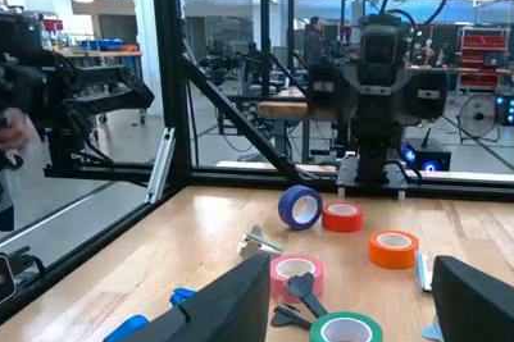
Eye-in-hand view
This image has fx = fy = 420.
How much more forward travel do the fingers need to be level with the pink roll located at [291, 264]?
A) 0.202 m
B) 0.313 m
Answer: B
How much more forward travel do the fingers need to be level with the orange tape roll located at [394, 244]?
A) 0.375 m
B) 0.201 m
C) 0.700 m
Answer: A
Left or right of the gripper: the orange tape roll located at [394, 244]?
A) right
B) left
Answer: A
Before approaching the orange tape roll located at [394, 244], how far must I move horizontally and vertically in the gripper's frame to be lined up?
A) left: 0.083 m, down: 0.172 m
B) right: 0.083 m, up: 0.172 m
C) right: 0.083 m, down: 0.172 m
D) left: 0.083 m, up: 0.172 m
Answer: C
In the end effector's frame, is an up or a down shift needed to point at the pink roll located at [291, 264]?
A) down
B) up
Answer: A
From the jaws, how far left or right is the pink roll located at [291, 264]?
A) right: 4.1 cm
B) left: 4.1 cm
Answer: B
